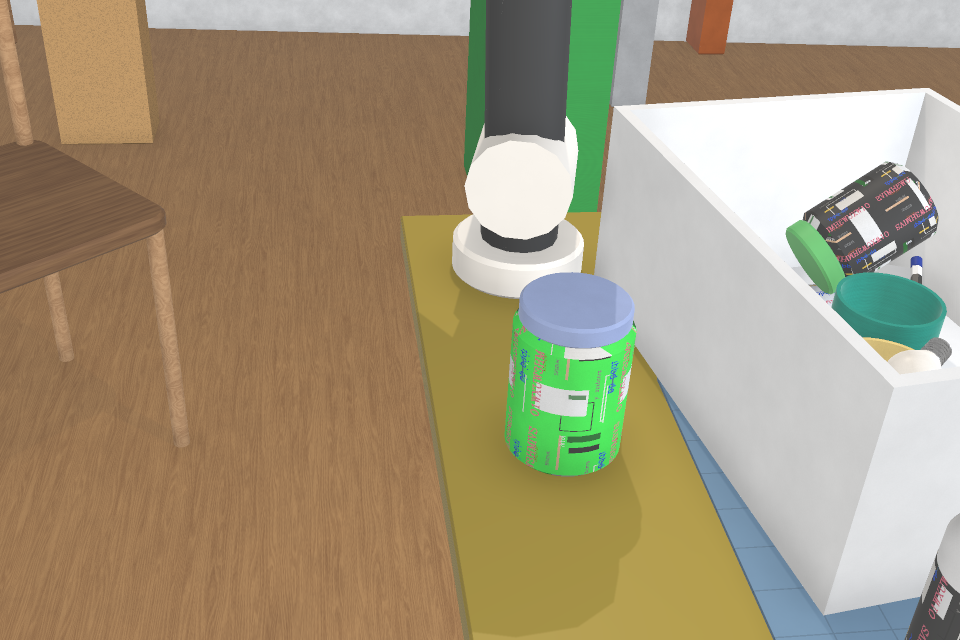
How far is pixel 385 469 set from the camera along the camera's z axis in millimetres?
1898

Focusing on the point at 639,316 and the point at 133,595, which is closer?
the point at 639,316

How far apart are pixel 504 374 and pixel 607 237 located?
16.3cm

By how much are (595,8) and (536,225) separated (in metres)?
1.29

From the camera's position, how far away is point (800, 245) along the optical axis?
84.3cm

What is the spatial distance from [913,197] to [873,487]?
30.6cm

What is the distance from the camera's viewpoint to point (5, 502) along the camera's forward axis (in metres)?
1.78

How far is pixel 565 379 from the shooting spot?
2.298ft

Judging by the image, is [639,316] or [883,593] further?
[639,316]

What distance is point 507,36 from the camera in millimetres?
852

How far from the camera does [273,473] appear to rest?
6.152 feet

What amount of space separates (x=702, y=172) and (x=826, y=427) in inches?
14.08

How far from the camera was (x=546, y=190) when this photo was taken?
899mm

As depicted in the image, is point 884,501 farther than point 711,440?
No

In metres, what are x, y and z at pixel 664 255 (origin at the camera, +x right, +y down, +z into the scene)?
(0.140, -0.049, 0.817)

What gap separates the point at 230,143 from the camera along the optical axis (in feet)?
10.04

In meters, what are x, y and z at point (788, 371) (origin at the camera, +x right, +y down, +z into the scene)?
(0.189, 0.032, 0.660)
